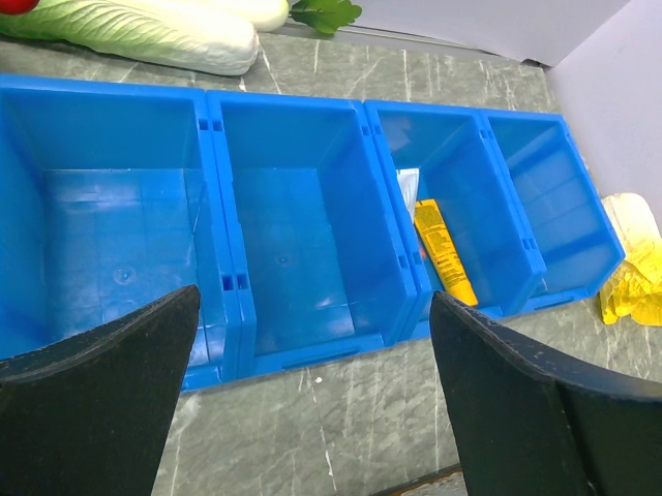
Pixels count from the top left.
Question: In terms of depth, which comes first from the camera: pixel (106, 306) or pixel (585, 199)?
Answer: pixel (106, 306)

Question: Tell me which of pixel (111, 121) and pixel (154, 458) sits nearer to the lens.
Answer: pixel (154, 458)

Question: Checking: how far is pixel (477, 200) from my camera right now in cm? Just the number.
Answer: 47.3

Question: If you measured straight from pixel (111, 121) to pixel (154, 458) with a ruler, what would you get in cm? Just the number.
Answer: 30.8

